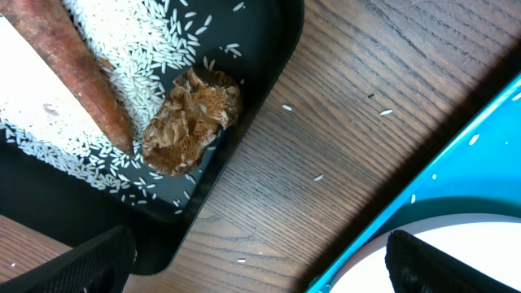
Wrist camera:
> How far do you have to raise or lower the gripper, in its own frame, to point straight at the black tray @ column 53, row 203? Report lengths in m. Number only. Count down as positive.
0.037
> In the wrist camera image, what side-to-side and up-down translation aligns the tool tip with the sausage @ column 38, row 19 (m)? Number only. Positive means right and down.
-0.107, -0.072
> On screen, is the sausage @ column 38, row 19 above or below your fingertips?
Above
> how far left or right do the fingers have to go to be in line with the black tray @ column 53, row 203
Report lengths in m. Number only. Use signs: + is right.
-0.136
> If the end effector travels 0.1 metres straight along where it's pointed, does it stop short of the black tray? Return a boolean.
False
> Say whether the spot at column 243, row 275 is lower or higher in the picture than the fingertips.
Lower
